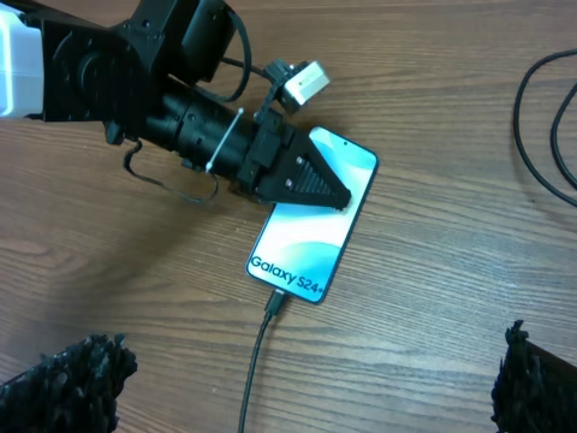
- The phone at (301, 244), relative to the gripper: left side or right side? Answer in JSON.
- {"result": "left"}
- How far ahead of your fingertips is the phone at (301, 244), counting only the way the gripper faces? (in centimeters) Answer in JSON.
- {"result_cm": 25}
